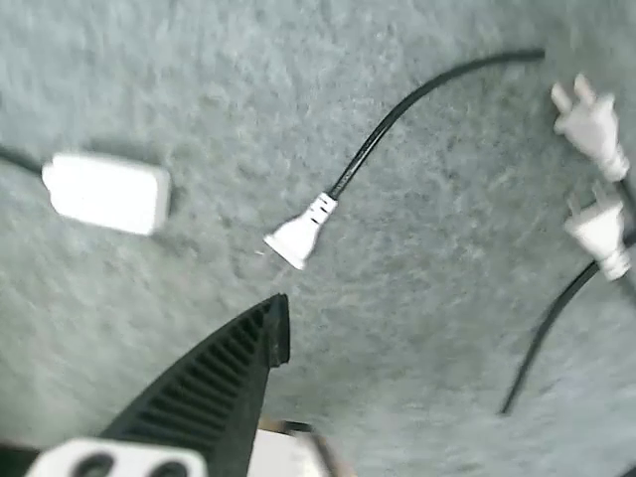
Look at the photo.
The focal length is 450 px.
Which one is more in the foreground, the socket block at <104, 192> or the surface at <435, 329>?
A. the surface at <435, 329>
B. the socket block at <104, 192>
B

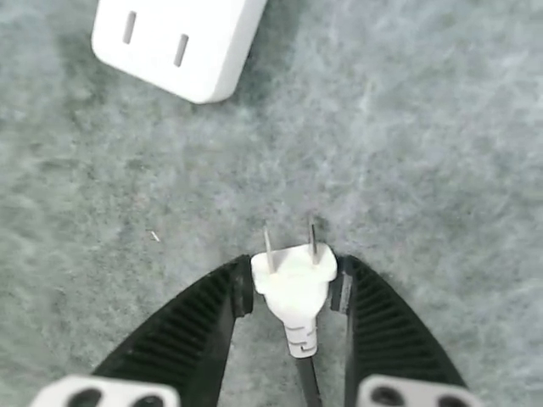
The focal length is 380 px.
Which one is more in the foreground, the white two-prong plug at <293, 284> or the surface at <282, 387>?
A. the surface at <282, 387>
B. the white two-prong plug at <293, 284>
B

